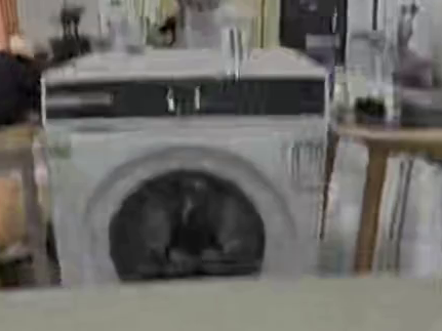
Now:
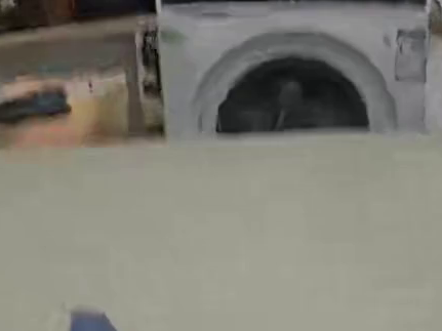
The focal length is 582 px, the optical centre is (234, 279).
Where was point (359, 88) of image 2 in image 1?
[254, 202]
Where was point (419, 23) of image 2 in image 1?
[318, 133]
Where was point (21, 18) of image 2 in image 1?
out of view
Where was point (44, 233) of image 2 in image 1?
out of view
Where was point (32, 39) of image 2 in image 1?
out of view
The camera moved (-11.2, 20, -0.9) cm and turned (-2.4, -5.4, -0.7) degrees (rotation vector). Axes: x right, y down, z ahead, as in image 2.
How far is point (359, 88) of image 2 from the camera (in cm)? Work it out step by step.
Same point in image 1: (254, 202)
Lens distortion: too large to triangulate
Depth ≈ 122.3 cm
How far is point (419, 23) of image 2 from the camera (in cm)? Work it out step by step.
Same point in image 1: (318, 133)
Lens distortion: too large to triangulate
Depth ≈ 112.5 cm
